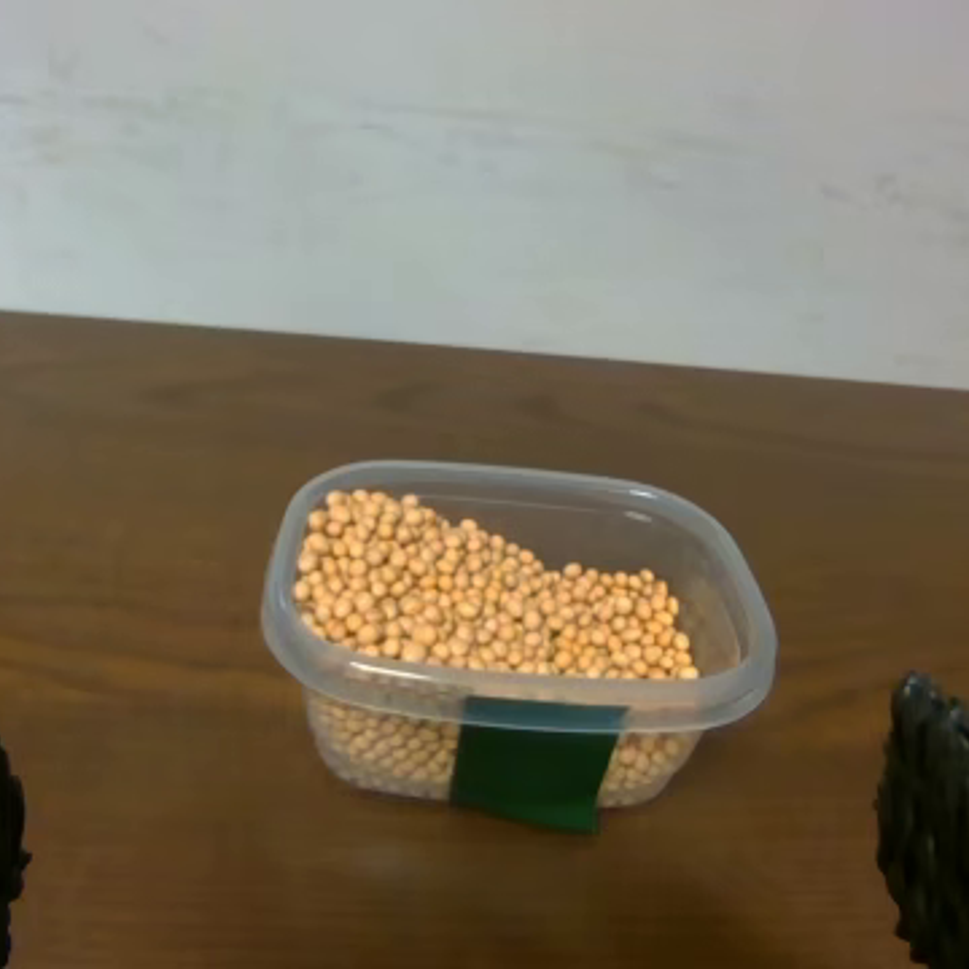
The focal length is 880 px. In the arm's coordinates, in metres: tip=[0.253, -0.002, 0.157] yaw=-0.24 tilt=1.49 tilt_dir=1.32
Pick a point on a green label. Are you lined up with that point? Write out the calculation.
Green label: at (528, 771)
Where the gripper would land if it went straight down: below the image
Error right in the image ≈ 0.042 m
Error up in the image ≈ 0.126 m
Image right, in the arm's axes = (cos(yaw), sin(yaw)) = (cos(-0.24), sin(-0.24)) = (0.971, -0.238)
Image up, in the arm's axes = (-sin(yaw), cos(yaw)) = (0.238, 0.971)
Move = error right * image right + error up * image up = 0.042 * (0.971, -0.238) + 0.126 * (0.238, 0.971) = (0.071, 0.112) m
New position = tip + move = (0.253, -0.002) + (0.071, 0.112) = (0.324, 0.110) m
Distance to move = sqrt(0.071^2 + 0.112^2) = 0.133 m
Lined up (within 0.02 m)? 0.133 >= 0.02, so no
